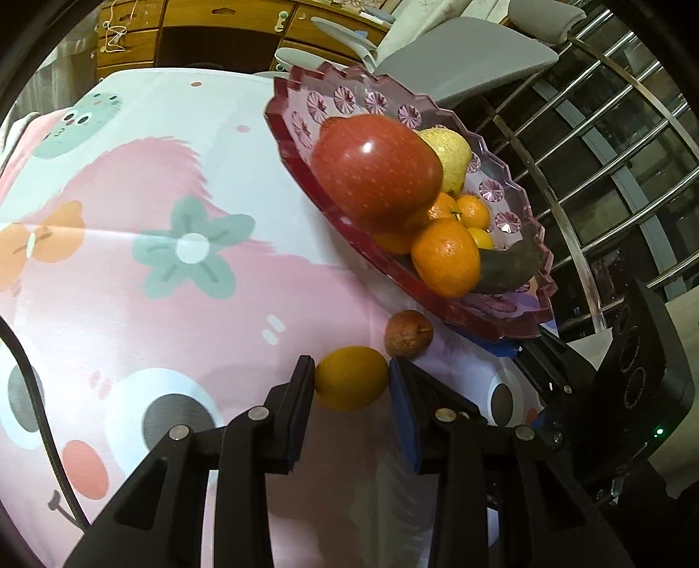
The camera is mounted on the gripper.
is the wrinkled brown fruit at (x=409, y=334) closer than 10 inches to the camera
Yes.

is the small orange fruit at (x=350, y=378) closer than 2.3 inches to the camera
No.

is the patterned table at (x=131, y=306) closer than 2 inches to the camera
No.

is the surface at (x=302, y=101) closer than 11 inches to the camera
Yes.

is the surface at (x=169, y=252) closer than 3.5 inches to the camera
No.

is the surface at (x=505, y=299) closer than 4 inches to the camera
No.

